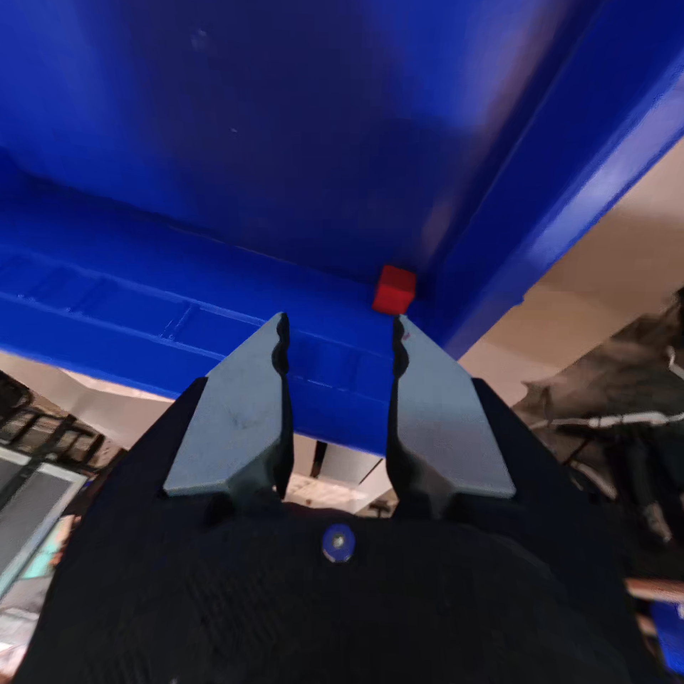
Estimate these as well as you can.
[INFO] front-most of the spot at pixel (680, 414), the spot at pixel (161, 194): the spot at pixel (161, 194)
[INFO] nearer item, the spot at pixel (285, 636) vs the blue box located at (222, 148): the spot at pixel (285, 636)
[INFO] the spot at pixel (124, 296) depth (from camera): 154 mm
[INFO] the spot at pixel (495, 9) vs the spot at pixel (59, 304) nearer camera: the spot at pixel (495, 9)
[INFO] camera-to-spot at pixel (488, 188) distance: 131 mm
